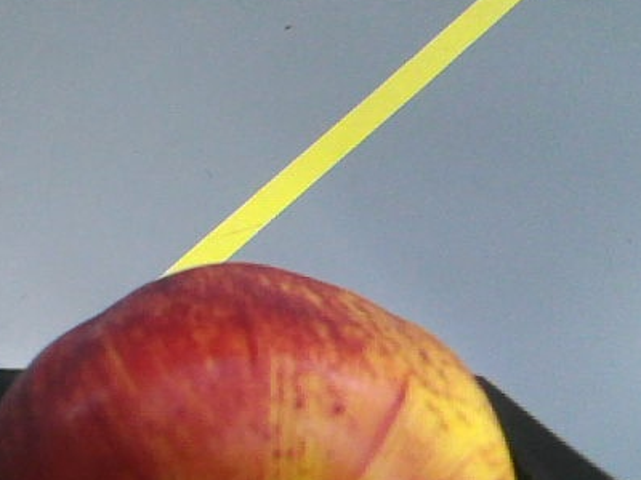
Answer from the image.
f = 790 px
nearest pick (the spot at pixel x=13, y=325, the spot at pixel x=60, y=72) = the spot at pixel x=13, y=325
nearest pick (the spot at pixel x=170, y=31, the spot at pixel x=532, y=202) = the spot at pixel x=532, y=202
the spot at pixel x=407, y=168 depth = 1.33 metres
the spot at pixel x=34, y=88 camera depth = 1.45 metres
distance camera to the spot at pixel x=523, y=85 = 1.38 metres
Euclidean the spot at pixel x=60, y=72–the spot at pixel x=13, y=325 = 0.50 metres
